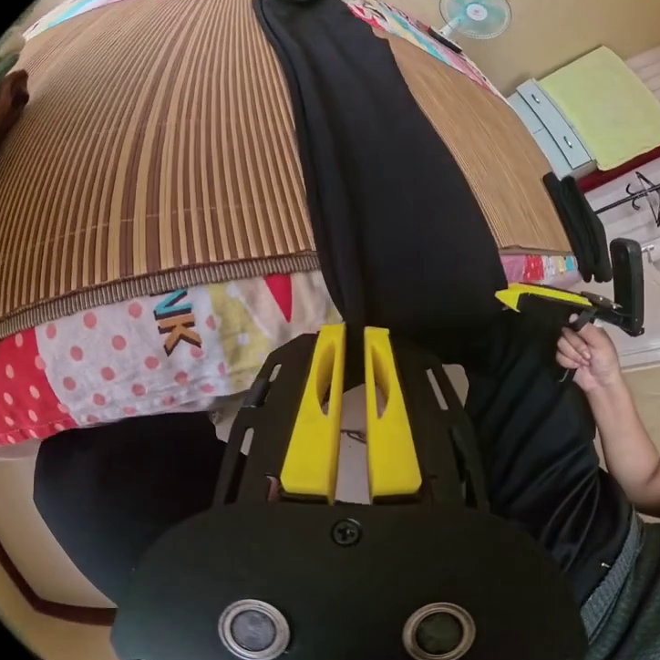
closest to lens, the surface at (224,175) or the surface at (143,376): The surface at (143,376)
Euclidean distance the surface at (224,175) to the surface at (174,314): 9.8 cm
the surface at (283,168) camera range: 16.8 cm
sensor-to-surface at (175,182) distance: 13.3 cm
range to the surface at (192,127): 14.5 cm
